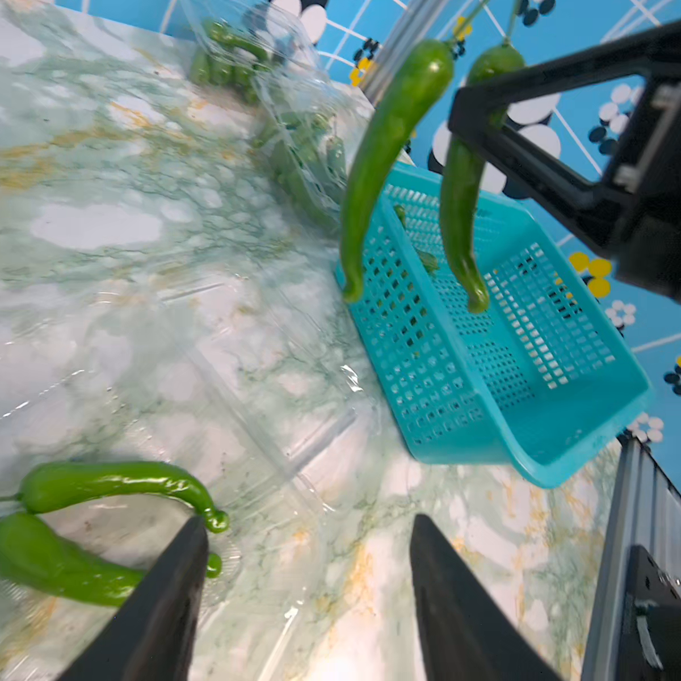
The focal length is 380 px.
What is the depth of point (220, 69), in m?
0.421
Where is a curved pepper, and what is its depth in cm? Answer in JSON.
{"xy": [62, 483], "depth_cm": 17.5}
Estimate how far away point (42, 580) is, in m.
0.158
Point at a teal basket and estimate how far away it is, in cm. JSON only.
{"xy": [520, 384], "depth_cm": 47.9}
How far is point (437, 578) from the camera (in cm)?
7.6
